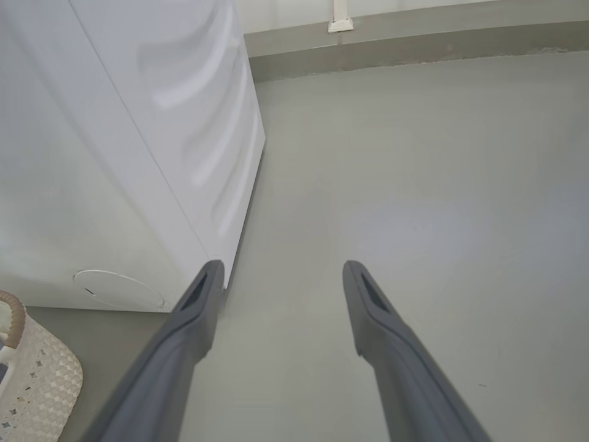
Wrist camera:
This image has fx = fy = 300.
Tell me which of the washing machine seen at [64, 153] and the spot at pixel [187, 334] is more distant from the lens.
washing machine seen at [64, 153]
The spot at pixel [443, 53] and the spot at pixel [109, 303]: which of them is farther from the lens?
spot at pixel [443, 53]
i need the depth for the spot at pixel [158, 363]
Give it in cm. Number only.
6.2
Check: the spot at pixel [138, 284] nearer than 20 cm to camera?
no
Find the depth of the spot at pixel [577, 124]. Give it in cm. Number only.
54.1
